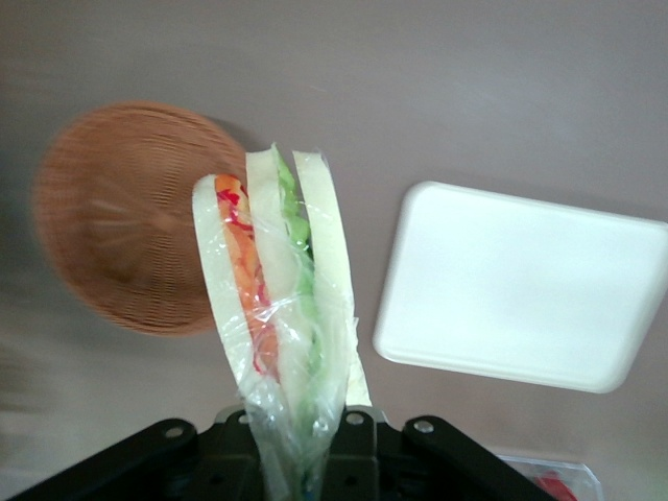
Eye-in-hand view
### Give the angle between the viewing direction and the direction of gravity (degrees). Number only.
17

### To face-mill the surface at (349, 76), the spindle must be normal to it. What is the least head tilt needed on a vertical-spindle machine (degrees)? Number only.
0

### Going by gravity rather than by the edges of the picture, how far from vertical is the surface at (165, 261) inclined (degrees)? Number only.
87

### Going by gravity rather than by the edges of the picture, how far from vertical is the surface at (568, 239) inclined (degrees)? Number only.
90

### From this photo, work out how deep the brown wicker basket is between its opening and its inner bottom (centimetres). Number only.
4.2

